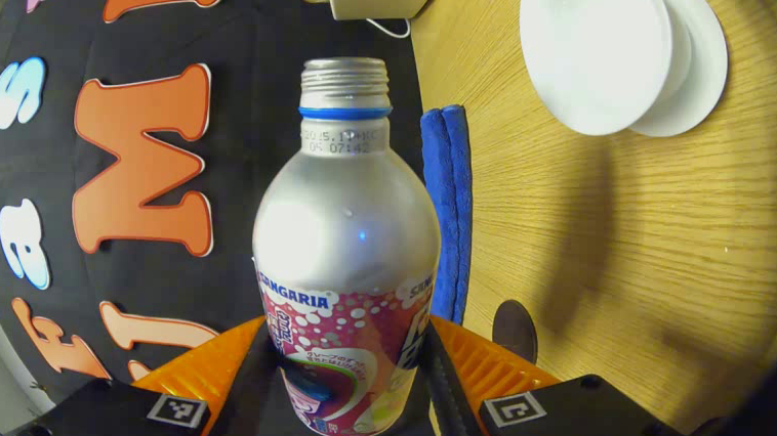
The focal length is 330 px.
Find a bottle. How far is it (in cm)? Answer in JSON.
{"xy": [348, 234], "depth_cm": 8.6}
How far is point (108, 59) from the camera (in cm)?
49.3
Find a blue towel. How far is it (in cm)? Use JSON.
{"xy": [448, 176], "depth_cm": 38.5}
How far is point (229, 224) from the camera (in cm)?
51.1
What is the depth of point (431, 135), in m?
0.406
